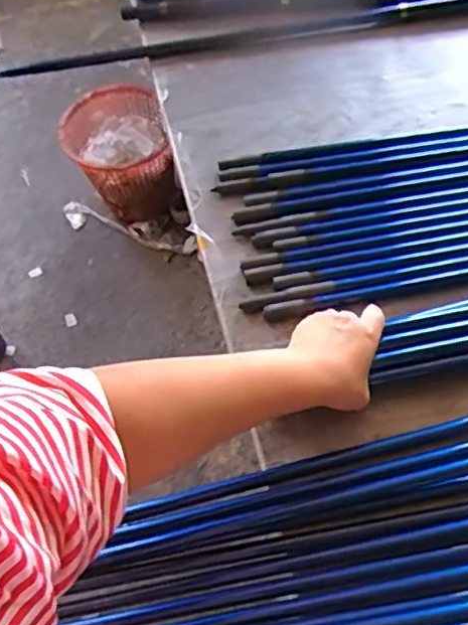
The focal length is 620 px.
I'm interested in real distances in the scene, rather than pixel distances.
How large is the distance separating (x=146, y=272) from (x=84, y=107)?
0.40 metres

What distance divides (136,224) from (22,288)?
319mm

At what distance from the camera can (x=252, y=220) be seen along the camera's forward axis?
691mm

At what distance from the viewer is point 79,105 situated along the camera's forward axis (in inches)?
60.03

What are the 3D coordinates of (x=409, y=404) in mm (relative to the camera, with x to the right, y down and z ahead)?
(169, 89, 584)

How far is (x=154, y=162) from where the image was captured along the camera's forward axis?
4.900ft

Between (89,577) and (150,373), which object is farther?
(89,577)

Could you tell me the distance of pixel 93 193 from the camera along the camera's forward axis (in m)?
1.72

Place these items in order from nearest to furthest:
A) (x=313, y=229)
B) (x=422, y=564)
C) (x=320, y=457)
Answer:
(x=422, y=564) < (x=320, y=457) < (x=313, y=229)

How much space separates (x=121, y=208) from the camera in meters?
1.61

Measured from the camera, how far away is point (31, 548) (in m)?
0.27

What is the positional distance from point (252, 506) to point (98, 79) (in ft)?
5.35

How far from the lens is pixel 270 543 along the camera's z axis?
1.698ft

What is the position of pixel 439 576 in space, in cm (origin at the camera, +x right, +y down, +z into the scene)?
(16.9, 21.8, 48.6)

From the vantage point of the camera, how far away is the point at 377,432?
0.57 metres

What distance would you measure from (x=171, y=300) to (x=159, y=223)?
20.3 centimetres

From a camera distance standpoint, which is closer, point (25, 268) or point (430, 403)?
point (430, 403)

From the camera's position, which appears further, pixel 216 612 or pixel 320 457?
pixel 320 457

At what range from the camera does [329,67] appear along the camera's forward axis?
0.80m

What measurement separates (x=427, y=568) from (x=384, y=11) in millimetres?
710

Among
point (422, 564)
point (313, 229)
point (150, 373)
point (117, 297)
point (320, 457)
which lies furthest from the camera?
point (117, 297)

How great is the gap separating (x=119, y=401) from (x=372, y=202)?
16.09 inches

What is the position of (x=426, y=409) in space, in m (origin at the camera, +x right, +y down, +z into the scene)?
(0.185, 0.093, 0.580)
